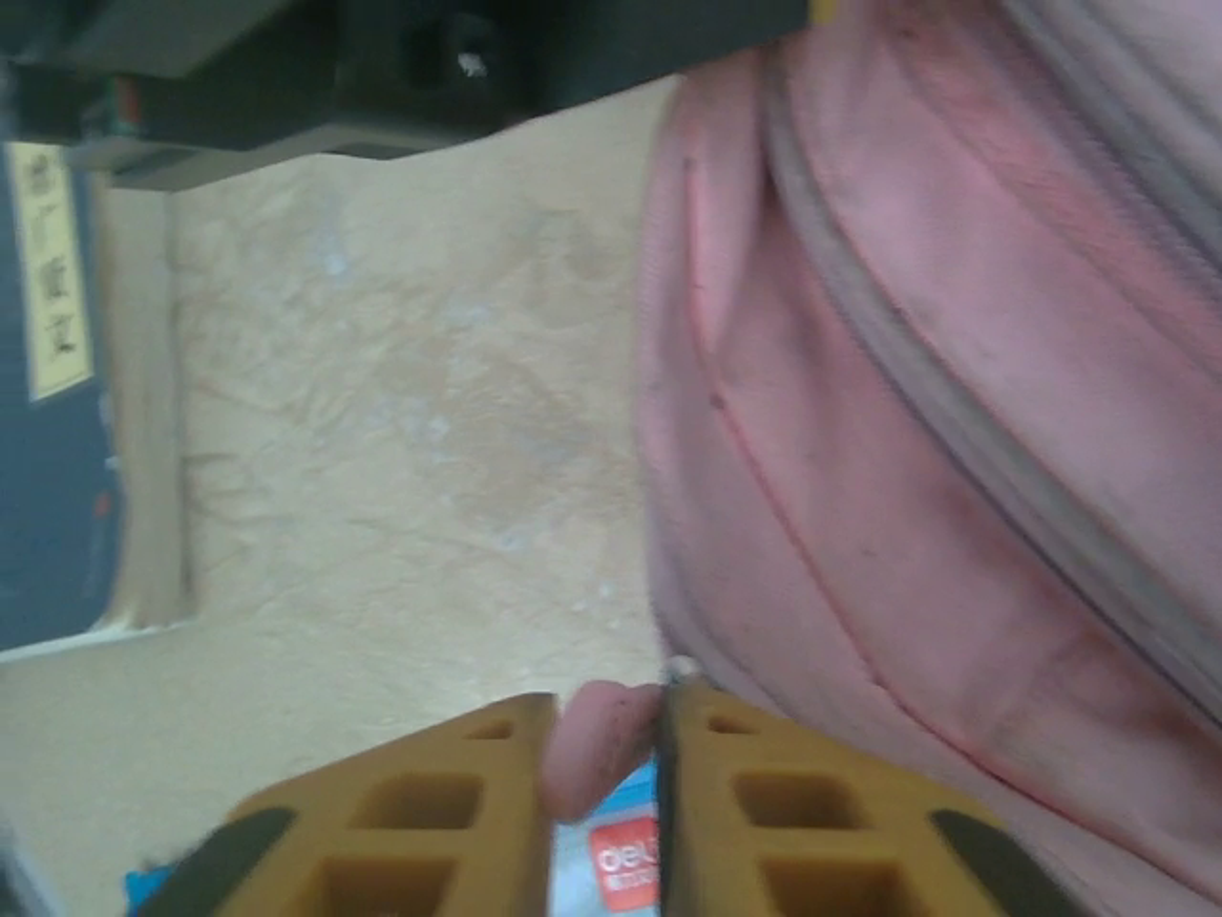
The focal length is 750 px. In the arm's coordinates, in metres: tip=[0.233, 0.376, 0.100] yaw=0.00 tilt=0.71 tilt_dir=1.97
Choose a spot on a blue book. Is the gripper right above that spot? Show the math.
Blue book: at (48, 440)
Going straight down, the gripper lands at: (732, 662)
Error right in the picture ≈ -0.208 m
Error up in the picture ≈ 0.062 m
Picture right, in the arm's axes = (cos(yaw), sin(yaw)) = (cos(0.00), sin(0.00)) = (1.000, 0.000)
Picture up, in the arm's axes = (-sin(yaw), cos(yaw)) = (0.000, 1.000)
Move = error right × picture right + error up × picture up = -0.208 × (1.000, 0.000) + 0.062 × (0.000, 1.000) = (-0.208, 0.062) m
Goal = tip + move = (0.233, 0.376) + (-0.208, 0.062) = (0.025, 0.438) m
Distance to move = √((-0.208)² + 0.062²) = 0.217 m
Lined up (within 0.02 m)? 0.217 ≥ 0.02, so no
